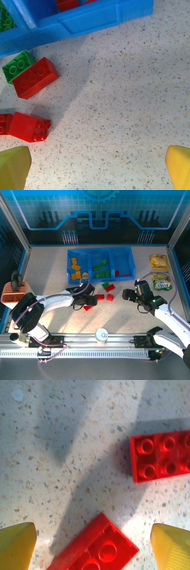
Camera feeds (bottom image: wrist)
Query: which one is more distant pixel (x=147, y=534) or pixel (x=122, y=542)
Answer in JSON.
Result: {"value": "pixel (x=147, y=534)"}
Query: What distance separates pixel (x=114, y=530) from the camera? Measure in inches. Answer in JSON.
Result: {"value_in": 4.3}
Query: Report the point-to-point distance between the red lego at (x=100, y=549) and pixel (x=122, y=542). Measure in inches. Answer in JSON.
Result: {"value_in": 0.6}
